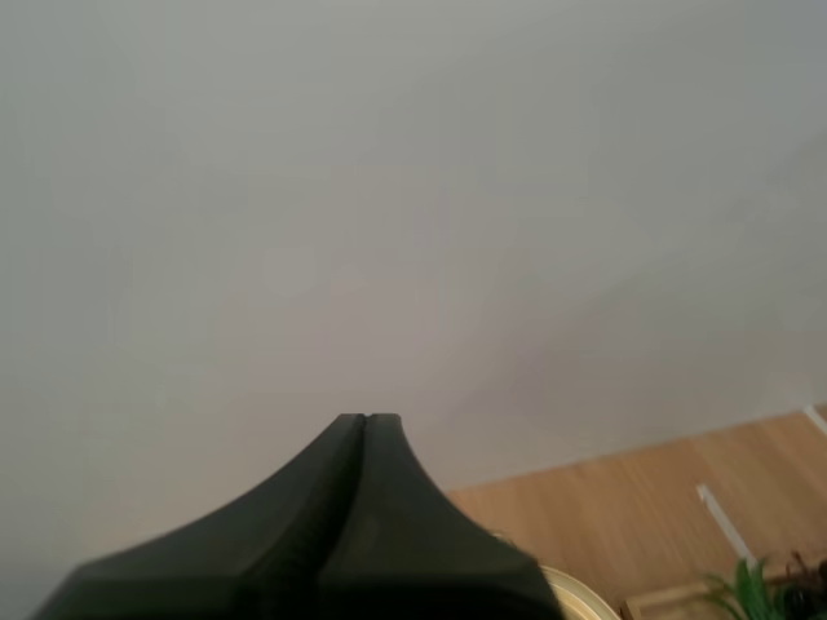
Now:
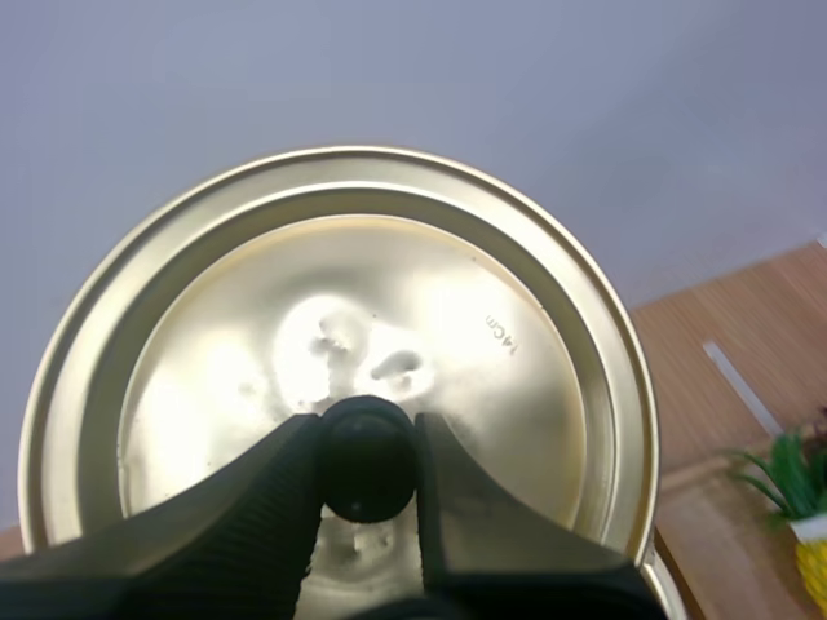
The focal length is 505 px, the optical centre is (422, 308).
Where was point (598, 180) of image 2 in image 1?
[596, 342]
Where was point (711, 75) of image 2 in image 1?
[670, 281]
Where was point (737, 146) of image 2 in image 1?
[703, 328]
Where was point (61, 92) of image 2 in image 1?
[280, 265]
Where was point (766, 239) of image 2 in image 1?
[751, 403]
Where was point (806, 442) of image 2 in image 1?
[778, 579]
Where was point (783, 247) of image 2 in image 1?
[770, 412]
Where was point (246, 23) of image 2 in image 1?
[382, 240]
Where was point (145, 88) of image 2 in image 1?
[322, 266]
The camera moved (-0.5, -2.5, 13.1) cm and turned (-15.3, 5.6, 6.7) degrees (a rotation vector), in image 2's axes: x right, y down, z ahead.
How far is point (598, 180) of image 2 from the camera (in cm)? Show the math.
In image 1: (596, 342)
Lens distortion: small
Without the rotation = (596, 342) rotated by (15.3, -5.6, -6.7) degrees = (540, 189)
Shift in x = 540 - 598 = -58 px
Pixels from centre = 540 - 422 = 118 px
Depth = (focal length * move right - pixels from centre * move ahead) / shift = (505 * (-0.5) - 118 * 13.1) / (-58) = (-252.5 - 1545.8) / (-58) = -1798.3 / (-58) = 31.0 cm
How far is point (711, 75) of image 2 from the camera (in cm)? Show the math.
In image 1: (670, 281)
Lens distortion: small
Without the rotation = (670, 281) rotated by (15.3, -5.6, -6.7) degrees = (611, 118)
Shift in x = 611 - 711 = -100 px
Pixels from centre = 611 - 422 = 189 px
Depth = (focal length * move right - pixels from centre * move ahead) / shift = (505 * (-0.5) - 189 * 13.1) / (-100) = (-252.5 - 2475.9) / (-100) = -2728.4 / (-100) = 27.3 cm
